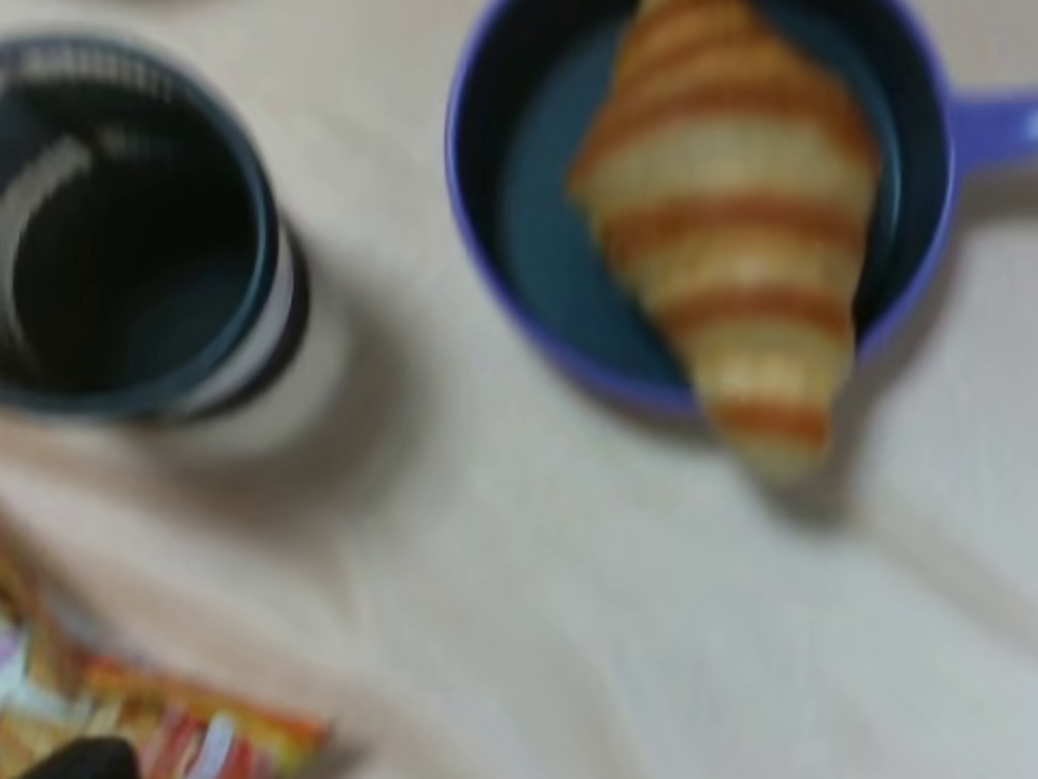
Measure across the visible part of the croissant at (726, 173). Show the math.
True size ≈ 10.8 cm
Endpoints: (631, 29), (851, 364)
Size in pixels = √((851 - 631)² + (364 - 29)²) = 401 px
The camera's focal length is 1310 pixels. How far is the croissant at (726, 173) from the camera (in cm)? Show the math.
Distance from the camera = focal length · true size / size in pixels = 1310 · 10.8 / 401 = 35.3 cm
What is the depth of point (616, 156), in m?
0.346
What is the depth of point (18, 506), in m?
0.384
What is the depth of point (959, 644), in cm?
41.4
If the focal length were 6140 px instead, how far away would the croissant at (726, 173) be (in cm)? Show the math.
Distance from the camera = focal length · true size / size in pixels = 6140 · 10.8 / 401 = 165.4 cm
